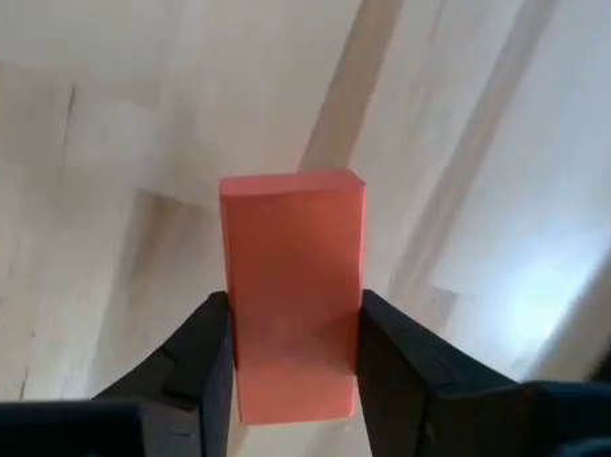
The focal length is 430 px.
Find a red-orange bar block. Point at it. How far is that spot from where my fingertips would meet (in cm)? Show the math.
Where the fingertips would meet: at (288, 310), depth ≈ 10.9 cm
Red-orange bar block: at (290, 213), depth ≈ 8.4 cm
Forward = object depth - fingertip depth = 8.4 - 10.9 = -2.5 cm
Right of the fingertips ≈ -0.2 cm
Down from the fingertips ≈ -2.3 cm
Total distance = sqrt(forward^2 + right^2 + down^2) = sqrt((-2.5)^2 + (-0.2)^2 + (-2.3)^2) = 3.4 cm
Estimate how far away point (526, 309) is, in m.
0.158
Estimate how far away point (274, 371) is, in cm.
9.9
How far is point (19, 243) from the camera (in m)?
0.132
